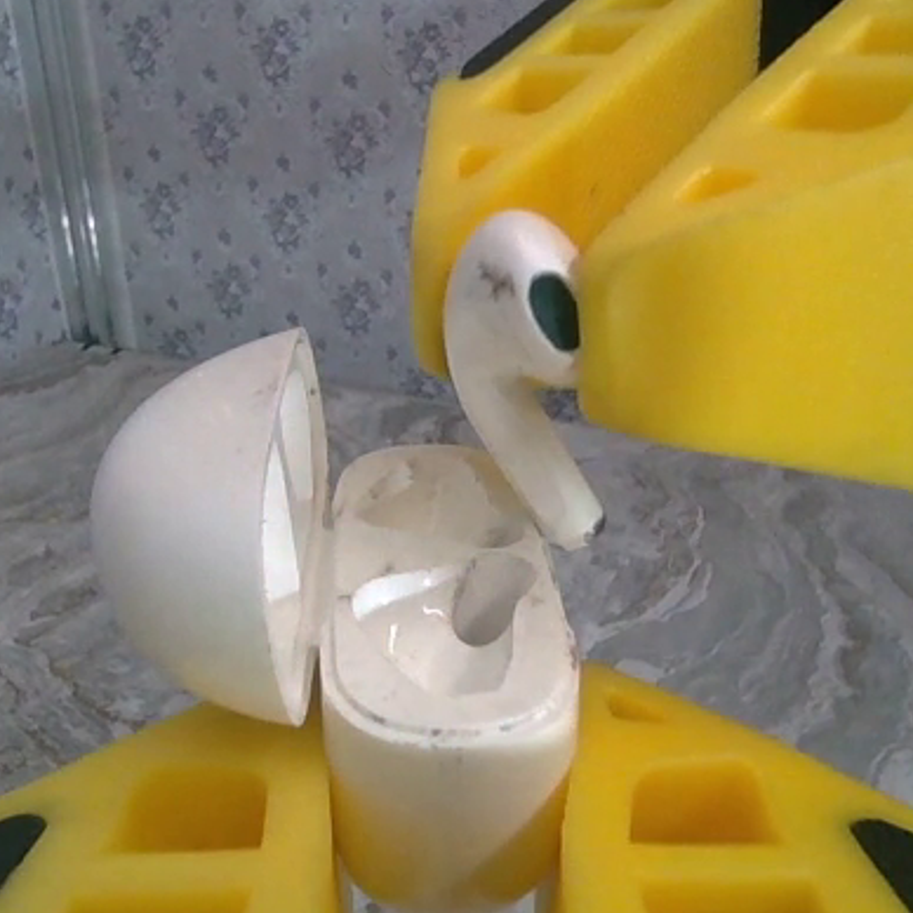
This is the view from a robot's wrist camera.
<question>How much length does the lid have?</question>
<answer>26 millimetres</answer>
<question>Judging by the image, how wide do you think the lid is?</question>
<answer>17 millimetres</answer>
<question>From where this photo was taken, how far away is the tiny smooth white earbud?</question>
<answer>62 millimetres</answer>
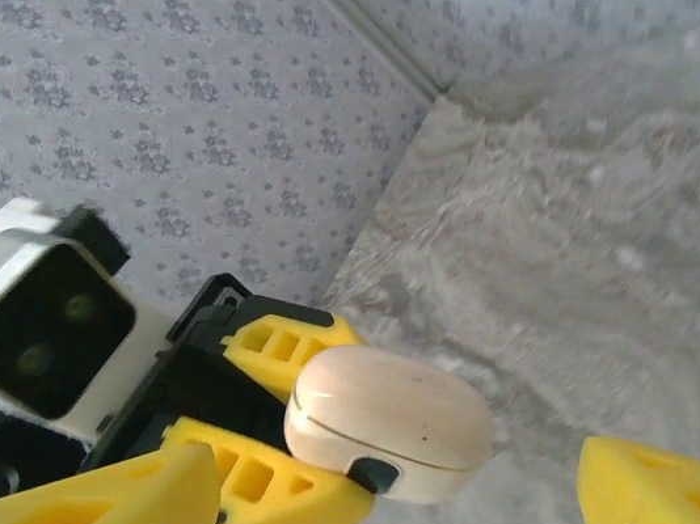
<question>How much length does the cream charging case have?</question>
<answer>53 millimetres</answer>
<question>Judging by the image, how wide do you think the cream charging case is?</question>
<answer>34 millimetres</answer>
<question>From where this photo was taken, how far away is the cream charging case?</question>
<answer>126 millimetres</answer>
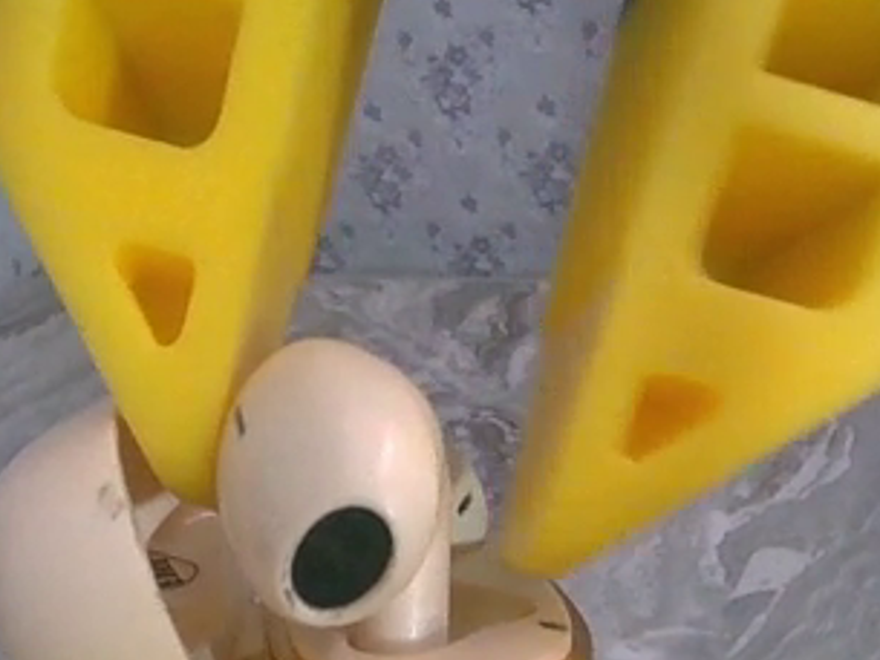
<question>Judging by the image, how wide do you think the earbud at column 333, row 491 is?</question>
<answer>14 millimetres</answer>
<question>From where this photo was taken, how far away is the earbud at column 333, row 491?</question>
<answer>63 millimetres</answer>
